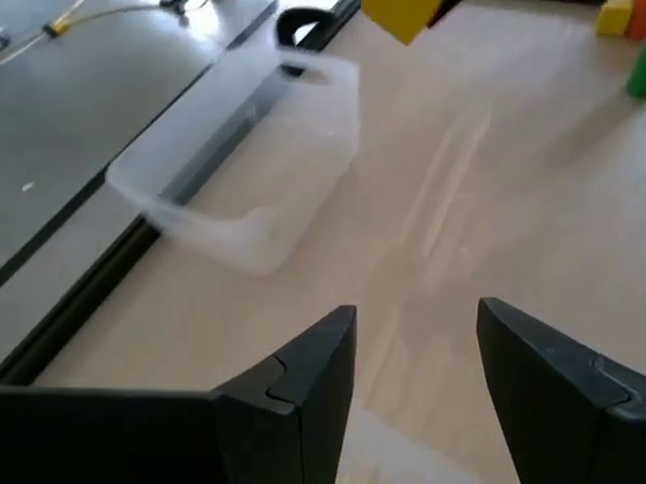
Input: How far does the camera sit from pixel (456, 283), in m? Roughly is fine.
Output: Approximately 0.33 metres.
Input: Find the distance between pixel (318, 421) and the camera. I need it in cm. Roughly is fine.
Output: The depth is 6 centimetres.
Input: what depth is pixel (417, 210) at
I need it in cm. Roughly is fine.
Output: Somewhere near 38 centimetres.
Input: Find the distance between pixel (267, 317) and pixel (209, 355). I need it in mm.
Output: Just about 51 millimetres.
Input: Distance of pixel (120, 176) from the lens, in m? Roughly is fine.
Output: I'd say 0.35 metres.
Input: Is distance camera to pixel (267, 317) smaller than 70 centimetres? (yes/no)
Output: yes
